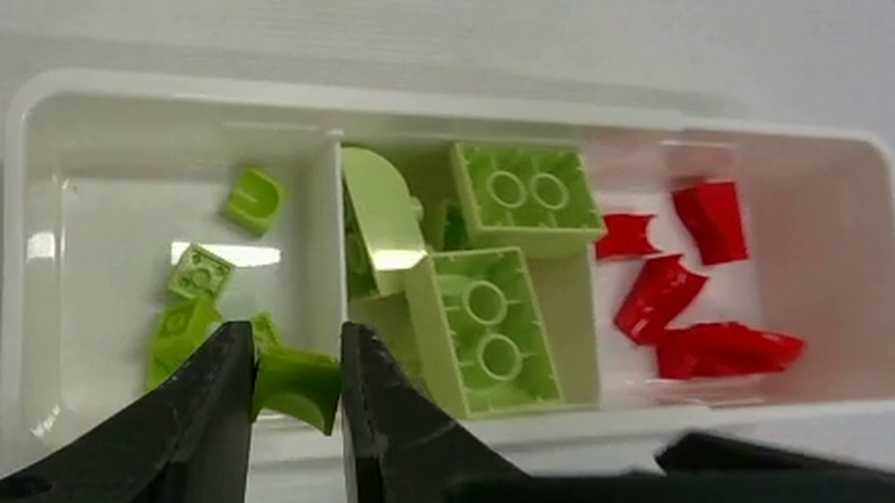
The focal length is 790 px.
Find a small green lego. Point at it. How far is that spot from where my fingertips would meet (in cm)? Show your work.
Where the fingertips would meet: pixel (309, 340), depth ≈ 14.9 cm
Small green lego: pixel (203, 273), depth ≈ 24.4 cm
Forward = object depth − fingertip depth = 24.4 − 14.9 = 9.5 cm
Right of the fingertips ≈ -3.6 cm
Down from the fingertips ≈ -1.0 cm
Distance = √(forward² + right² + down²) = √(9.5² + (-3.6)² + (-1.0)²) = 10.2 cm
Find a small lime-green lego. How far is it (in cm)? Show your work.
Pixel: (251, 207)
Edge pixels: (241, 228), (269, 176)
Apparent size = √((269 − 241)² + (228 − 176)²) = 59 px
True size ≈ 1.9 cm
Distance from the camera = focal length × true size / apparent size = 790 × 1.9 / 59 = 25.4 cm
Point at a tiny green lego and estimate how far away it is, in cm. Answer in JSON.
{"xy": [526, 196], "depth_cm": 24.8}
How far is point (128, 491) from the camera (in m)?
0.07
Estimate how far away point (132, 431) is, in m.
0.09
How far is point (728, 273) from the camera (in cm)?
32.4
